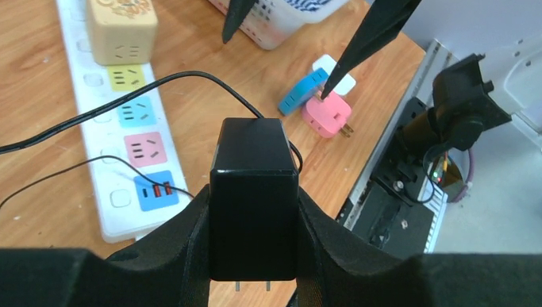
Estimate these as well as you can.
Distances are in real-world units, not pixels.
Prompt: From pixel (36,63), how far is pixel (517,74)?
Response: Around 49.9 centimetres.

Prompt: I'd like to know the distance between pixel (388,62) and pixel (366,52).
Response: Close to 41.6 centimetres.

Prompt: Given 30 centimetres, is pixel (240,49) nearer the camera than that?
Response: no

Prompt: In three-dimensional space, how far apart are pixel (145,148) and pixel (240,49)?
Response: My estimate is 21.8 centimetres.

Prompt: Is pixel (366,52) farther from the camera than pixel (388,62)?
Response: no

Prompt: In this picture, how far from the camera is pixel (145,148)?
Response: Roughly 31.8 centimetres from the viewpoint.

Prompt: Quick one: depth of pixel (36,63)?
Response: About 34.0 centimetres.

